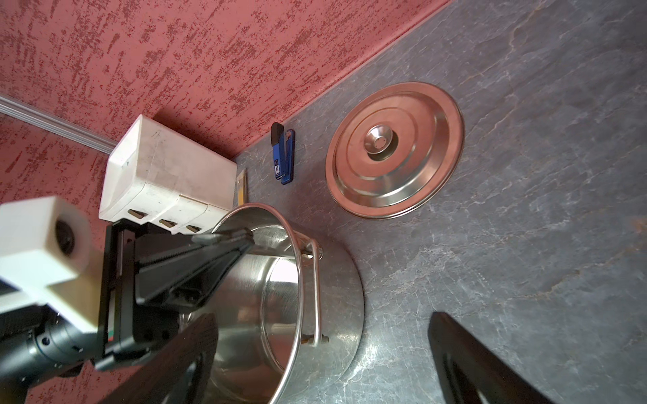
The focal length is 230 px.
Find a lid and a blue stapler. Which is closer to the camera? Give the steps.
Lid: at (396, 145), depth ≈ 40.1 cm
Blue stapler: at (281, 136), depth ≈ 58.8 cm
Comparison: 40.1 < 58.8
Answer: lid
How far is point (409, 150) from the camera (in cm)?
38.4
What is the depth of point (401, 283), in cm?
34.2
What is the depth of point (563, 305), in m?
0.238
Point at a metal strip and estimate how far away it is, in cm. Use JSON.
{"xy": [79, 135], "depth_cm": 67.3}
